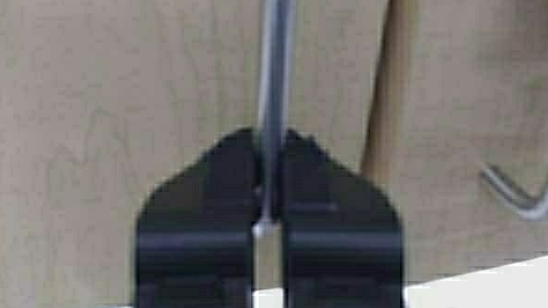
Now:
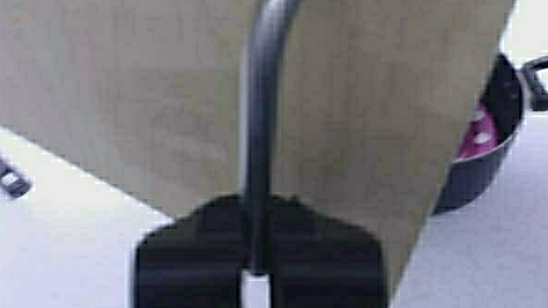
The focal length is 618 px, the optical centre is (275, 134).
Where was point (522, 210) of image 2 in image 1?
out of view
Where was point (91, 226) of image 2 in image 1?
out of view
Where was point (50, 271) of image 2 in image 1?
out of view
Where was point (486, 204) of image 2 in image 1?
out of view
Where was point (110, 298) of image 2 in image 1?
out of view
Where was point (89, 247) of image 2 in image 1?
out of view
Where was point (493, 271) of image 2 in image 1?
out of view
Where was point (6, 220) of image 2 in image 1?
out of view
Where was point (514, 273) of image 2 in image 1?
out of view
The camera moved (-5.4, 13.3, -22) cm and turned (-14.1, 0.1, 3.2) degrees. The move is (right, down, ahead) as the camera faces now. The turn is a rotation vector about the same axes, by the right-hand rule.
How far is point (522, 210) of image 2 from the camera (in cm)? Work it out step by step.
Same point in image 1: out of view, so can't triangulate
Estimated depth ≈ 65.6 cm
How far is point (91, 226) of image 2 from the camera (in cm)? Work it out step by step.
Same point in image 1: out of view, so can't triangulate
Estimated depth ≈ 62.9 cm
